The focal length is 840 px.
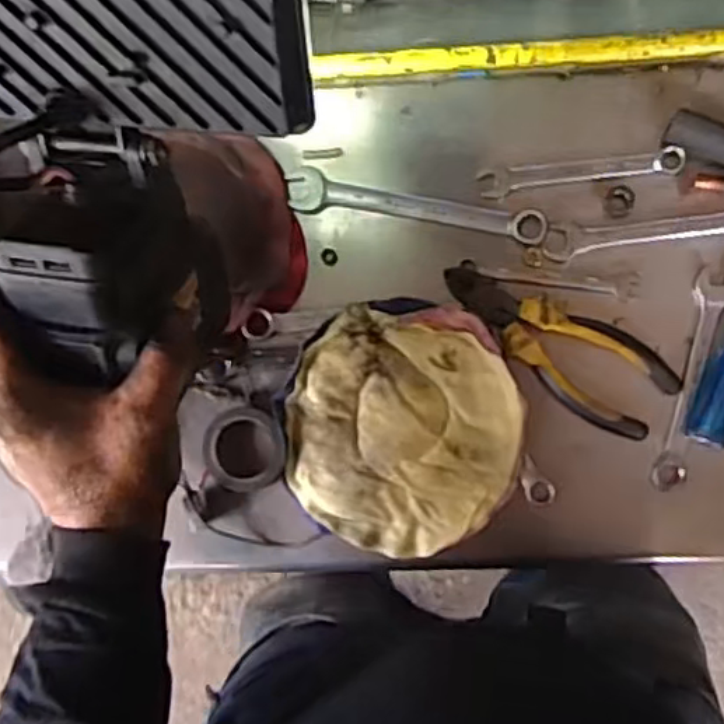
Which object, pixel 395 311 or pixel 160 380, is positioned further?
pixel 395 311

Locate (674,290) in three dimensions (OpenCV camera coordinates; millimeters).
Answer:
(196, -44, 526)

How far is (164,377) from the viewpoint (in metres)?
0.41

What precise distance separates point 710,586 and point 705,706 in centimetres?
87.0

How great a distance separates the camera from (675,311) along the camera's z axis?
52.6 cm

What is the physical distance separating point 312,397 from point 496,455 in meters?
0.12

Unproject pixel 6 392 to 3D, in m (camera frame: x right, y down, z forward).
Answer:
(-0.166, 0.015, 0.404)

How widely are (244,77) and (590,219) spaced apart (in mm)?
258

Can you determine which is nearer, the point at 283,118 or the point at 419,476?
the point at 283,118

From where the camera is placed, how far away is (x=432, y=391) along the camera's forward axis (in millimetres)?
534

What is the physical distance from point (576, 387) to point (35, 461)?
1.069 feet

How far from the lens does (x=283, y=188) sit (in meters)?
0.57

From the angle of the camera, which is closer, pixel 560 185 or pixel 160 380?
pixel 160 380

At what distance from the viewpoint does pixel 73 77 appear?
0.39 meters

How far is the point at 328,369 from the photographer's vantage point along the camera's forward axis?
541mm

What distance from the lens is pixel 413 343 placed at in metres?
0.53

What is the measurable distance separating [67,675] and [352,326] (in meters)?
0.26

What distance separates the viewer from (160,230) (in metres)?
0.43

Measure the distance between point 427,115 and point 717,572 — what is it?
3.481 feet

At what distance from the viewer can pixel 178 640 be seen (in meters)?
1.43

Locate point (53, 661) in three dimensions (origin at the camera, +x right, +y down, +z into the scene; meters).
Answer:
(-0.147, 0.144, 0.401)
